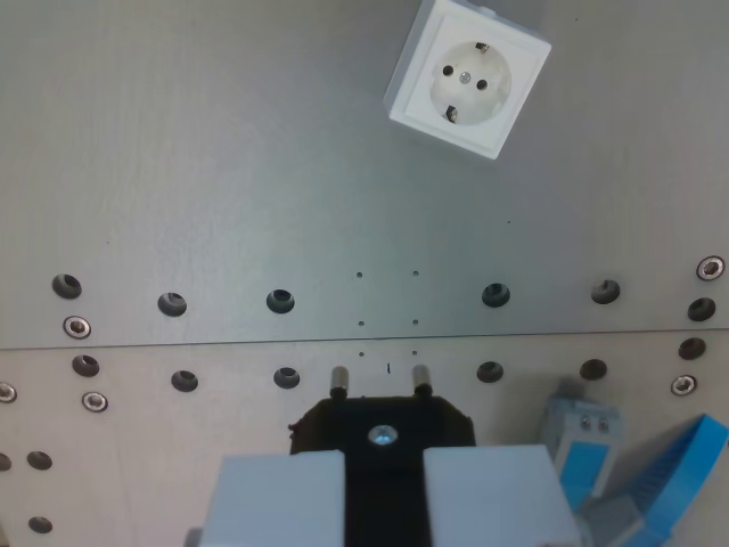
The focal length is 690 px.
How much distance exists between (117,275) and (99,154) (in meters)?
0.08

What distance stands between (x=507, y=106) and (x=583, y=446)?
234 mm

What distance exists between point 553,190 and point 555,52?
0.08m

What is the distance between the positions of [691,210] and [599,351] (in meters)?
0.11

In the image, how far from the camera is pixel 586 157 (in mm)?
405

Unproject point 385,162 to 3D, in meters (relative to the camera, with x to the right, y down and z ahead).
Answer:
(0.011, -0.074, 0.406)

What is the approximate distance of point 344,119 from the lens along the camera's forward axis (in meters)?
0.40

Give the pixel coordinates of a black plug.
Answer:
[382, 427]

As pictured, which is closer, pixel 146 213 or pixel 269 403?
pixel 146 213

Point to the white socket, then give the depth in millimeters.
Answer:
(467, 78), 352 millimeters

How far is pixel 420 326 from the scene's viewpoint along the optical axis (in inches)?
18.02

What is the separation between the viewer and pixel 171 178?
1.350 ft

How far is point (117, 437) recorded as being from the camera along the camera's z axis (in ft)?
1.65

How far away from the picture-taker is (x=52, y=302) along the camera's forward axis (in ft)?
1.49

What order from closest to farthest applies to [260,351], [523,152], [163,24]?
[163,24], [523,152], [260,351]

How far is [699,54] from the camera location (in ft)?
1.25

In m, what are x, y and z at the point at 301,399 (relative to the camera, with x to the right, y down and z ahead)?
(-0.046, 0.078, 0.487)

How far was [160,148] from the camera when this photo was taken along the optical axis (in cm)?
40.3

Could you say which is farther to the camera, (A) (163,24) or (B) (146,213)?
(B) (146,213)
